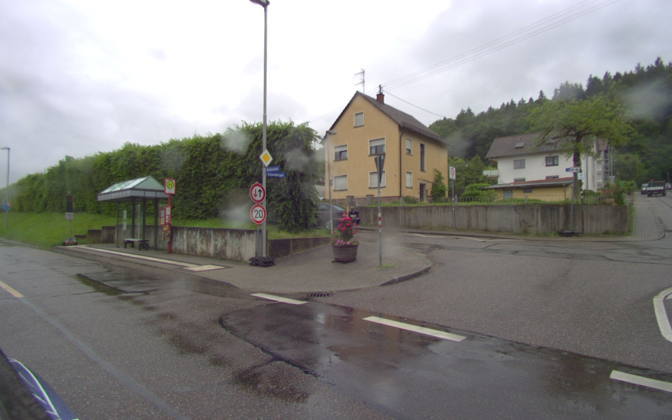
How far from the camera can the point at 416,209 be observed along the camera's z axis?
64.5ft

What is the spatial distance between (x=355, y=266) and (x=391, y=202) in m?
15.3

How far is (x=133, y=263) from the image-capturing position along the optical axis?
1219 cm

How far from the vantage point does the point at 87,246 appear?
20.4 meters

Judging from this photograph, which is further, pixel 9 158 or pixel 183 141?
pixel 9 158

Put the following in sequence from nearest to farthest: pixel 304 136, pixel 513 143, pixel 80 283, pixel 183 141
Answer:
1. pixel 80 283
2. pixel 304 136
3. pixel 183 141
4. pixel 513 143

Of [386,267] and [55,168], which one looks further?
[55,168]

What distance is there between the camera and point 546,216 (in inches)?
630

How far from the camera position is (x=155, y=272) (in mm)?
10795

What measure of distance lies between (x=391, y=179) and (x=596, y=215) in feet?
50.5

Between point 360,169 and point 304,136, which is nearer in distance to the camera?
point 304,136

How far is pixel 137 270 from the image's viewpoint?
11.7 meters

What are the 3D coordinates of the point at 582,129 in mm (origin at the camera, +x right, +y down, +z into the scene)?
(12891, -4118, 19242)

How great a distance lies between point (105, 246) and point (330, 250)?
14.7 meters

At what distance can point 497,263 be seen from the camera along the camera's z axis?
9677mm

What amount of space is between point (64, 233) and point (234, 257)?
17.7 m

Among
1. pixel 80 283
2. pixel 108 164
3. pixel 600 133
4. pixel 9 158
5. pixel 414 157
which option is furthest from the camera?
pixel 9 158

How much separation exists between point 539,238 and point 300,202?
10.0 metres

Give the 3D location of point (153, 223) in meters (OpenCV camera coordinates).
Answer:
(-9.73, 0.73, 19.12)

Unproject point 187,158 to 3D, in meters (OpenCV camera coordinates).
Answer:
(-7.20, -2.44, 17.39)

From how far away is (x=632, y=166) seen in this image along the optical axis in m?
68.0

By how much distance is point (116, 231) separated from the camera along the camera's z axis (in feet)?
57.8

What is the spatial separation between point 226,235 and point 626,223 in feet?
56.0
